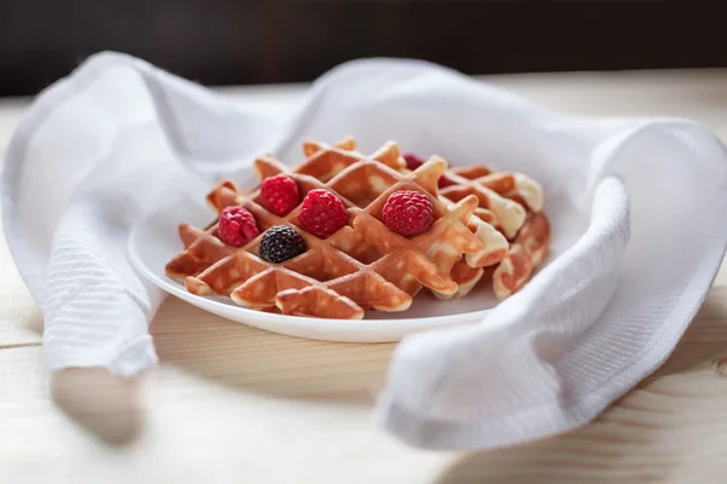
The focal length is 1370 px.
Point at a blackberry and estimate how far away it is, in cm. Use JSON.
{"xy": [281, 245], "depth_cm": 67.9}
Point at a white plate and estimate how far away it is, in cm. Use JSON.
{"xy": [368, 328], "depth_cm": 62.4}
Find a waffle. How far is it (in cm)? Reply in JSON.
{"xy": [350, 249], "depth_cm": 68.9}
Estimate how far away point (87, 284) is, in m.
0.645
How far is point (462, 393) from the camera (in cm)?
55.8
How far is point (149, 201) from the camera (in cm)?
78.6
